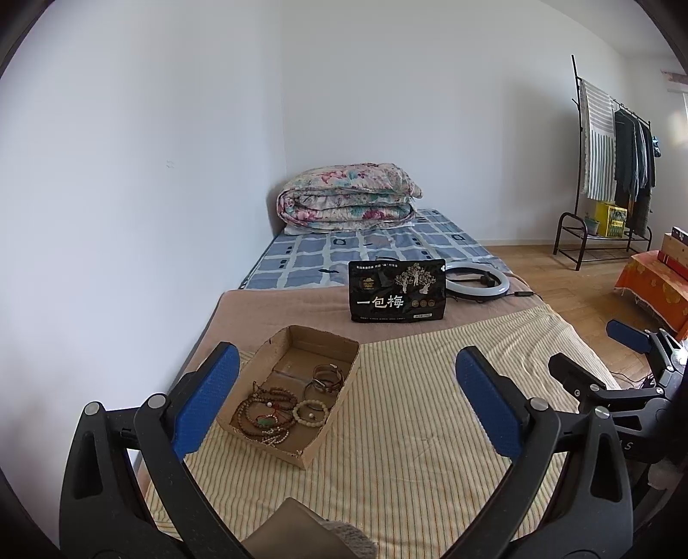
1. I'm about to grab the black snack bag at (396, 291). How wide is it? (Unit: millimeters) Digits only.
154
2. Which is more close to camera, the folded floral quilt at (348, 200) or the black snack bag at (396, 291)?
black snack bag
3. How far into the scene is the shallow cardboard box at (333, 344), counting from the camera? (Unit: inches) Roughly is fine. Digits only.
20
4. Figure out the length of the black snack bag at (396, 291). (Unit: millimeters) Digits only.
237
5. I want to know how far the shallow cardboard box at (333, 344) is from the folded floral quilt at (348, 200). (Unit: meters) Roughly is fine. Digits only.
0.95
